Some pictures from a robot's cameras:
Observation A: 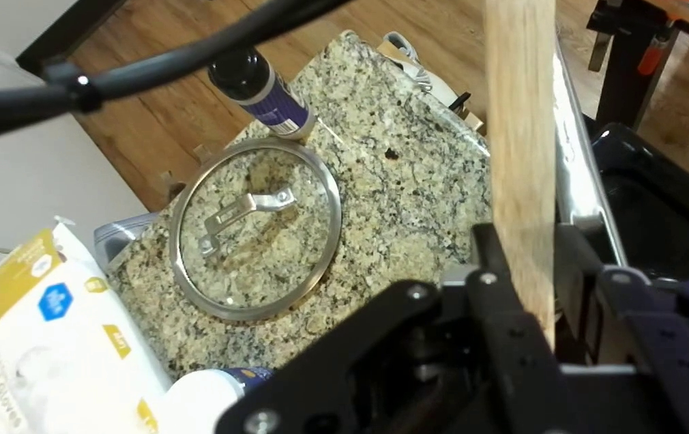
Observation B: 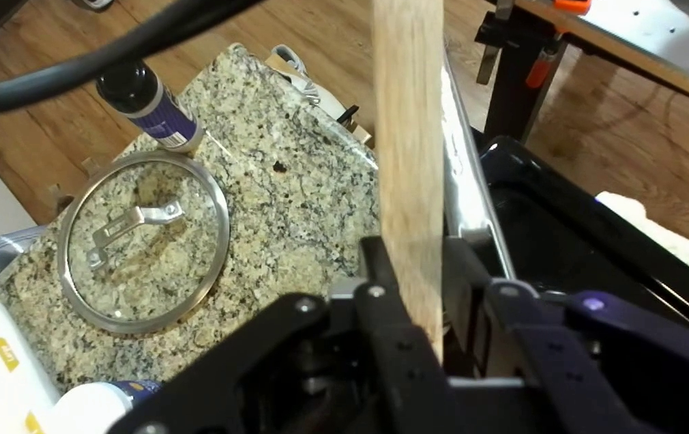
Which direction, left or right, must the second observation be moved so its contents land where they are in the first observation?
right
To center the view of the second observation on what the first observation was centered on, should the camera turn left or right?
left
